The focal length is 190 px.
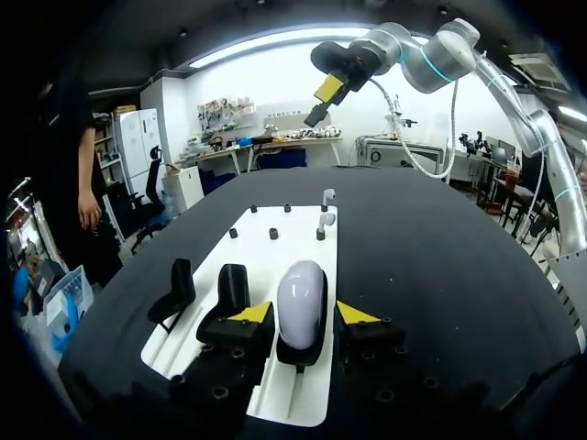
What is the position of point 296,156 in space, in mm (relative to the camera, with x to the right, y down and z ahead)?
(-148, -1063, 2620)

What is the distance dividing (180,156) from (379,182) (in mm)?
3578

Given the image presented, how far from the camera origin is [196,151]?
2.693 meters

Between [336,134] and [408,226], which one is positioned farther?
[336,134]

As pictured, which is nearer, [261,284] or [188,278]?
[188,278]

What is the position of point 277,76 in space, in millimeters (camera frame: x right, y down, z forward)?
(-469, -2441, 2318)

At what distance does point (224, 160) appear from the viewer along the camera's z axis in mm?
2949

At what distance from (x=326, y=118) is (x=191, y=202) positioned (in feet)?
7.504

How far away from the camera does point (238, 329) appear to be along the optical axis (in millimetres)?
70

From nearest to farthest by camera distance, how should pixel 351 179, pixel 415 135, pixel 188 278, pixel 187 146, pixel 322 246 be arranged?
1. pixel 188 278
2. pixel 322 246
3. pixel 351 179
4. pixel 415 135
5. pixel 187 146

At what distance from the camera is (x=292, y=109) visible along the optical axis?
2.566 metres

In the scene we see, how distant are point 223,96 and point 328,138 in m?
2.075

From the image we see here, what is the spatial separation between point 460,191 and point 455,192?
3150 millimetres

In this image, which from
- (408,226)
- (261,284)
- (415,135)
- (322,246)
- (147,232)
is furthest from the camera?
(415,135)

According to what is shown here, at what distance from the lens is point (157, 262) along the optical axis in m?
0.229

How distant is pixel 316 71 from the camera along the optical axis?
222.5cm

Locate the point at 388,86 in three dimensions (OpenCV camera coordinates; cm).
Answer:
(119.5, -212.2, 207.3)

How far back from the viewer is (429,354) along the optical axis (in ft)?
0.340

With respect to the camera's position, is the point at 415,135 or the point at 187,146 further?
the point at 187,146

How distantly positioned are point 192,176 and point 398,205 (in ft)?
9.140

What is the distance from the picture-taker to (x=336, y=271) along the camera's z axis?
191 mm

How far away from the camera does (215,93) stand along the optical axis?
2506 mm

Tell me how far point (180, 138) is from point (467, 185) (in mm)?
5297
